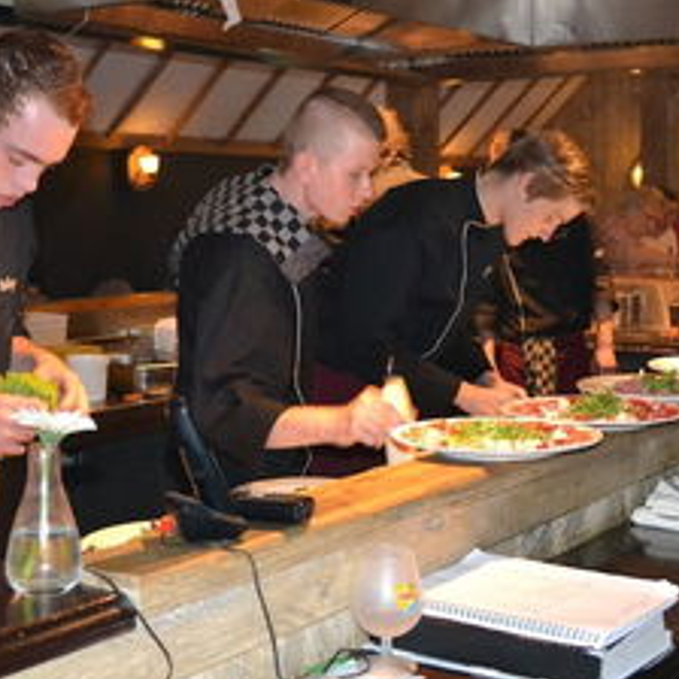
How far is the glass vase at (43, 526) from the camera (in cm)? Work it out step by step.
Edge pixels: (38, 439), (55, 595)
True size ≈ 19.6 cm
Size in pixels = √((55 − 38)² + (595 − 439)²) = 157 px
Focal length ≈ 1340 px
Distance from the camera = focal length × true size ÷ size in pixels = 1340 × 19.6 ÷ 157 = 167.3 cm
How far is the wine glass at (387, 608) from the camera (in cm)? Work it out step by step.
Edge pixels: (390, 545), (384, 678)
True size ≈ 20.4 cm
Size in pixels = √((390 − 384)² + (678 − 545)²) = 133 px
Distance from the camera = focal length × true size ÷ size in pixels = 1340 × 20.4 ÷ 133 = 205.5 cm
